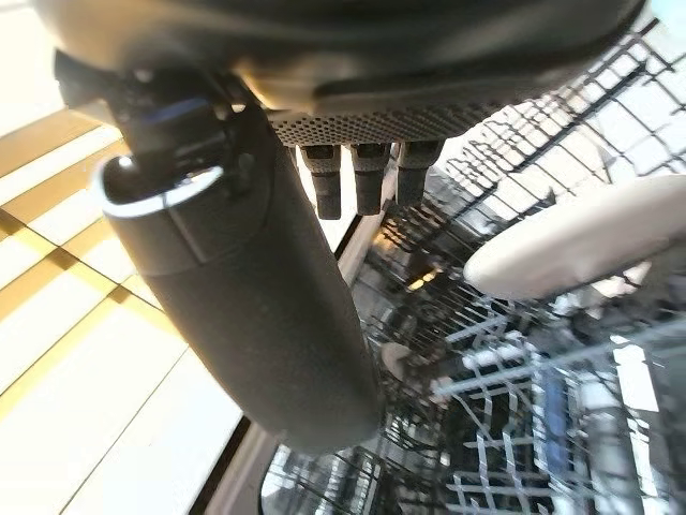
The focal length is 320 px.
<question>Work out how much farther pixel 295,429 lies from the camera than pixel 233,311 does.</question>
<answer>The depth of pixel 295,429 exceeds that of pixel 233,311 by 2.0cm.</answer>
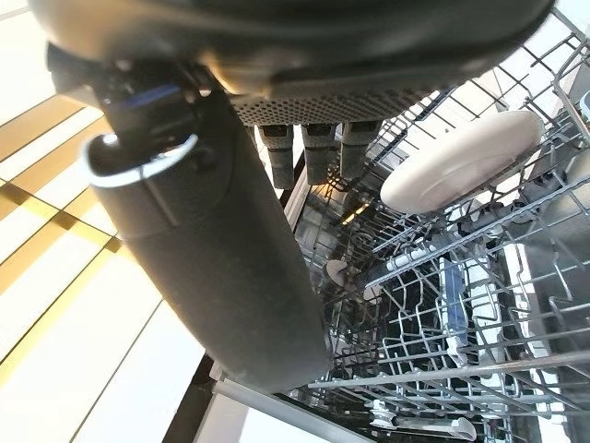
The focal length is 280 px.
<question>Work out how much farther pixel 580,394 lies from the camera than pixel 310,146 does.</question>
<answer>The depth of pixel 580,394 exceeds that of pixel 310,146 by 10.6cm.</answer>
